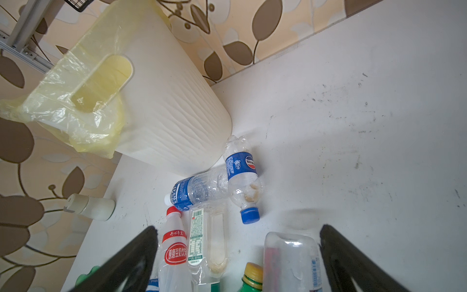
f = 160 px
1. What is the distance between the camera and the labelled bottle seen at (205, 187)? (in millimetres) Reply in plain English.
From the lens, the labelled bottle seen at (205, 187) is about 313 millimetres away.
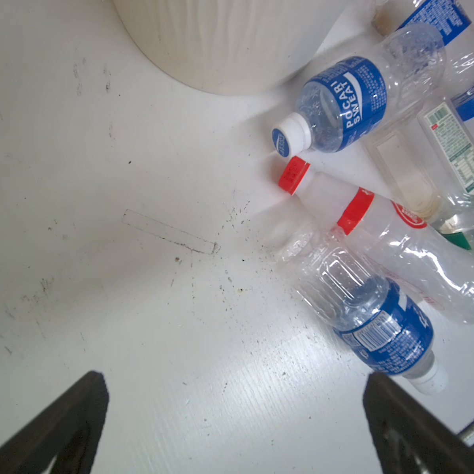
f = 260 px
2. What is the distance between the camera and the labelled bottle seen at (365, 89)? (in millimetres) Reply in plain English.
From the lens, the labelled bottle seen at (365, 89) is about 205 millimetres away.
